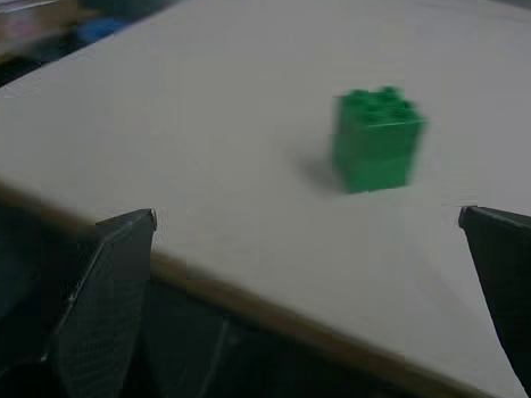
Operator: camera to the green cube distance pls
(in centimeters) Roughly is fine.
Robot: The green cube is at a depth of 19cm.
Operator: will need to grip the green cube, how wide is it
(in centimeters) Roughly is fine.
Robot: A gripper closing on the green cube needs an opening of about 4cm.
